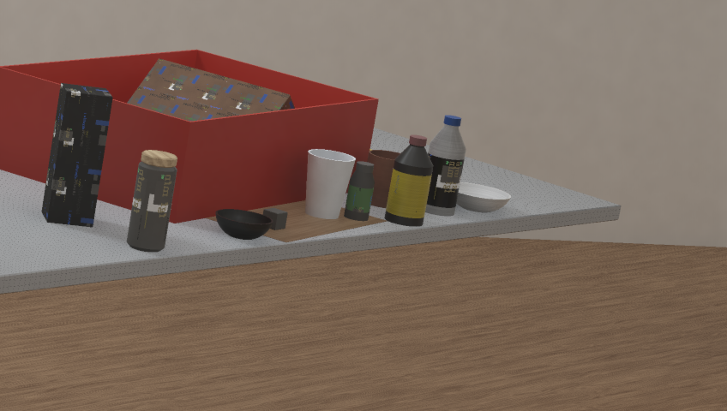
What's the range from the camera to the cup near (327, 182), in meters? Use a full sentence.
Relative to the camera, the cup near (327, 182) sits at a depth of 4.8 m.
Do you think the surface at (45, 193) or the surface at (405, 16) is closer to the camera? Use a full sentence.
Between the surface at (45, 193) and the surface at (405, 16), the one more in the foreground is the surface at (45, 193).
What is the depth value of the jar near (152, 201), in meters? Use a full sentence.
From the lens, the jar near (152, 201) is about 4.4 m away.
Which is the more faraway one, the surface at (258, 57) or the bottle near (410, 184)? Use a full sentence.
Comparing the surface at (258, 57) with the bottle near (410, 184), the object at greater depth is the surface at (258, 57).
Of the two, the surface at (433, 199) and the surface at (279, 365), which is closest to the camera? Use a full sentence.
Of the surface at (433, 199) and the surface at (279, 365), nearest the camera position is the surface at (433, 199).
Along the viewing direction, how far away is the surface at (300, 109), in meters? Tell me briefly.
The scene depth at the surface at (300, 109) is 4.9 m.
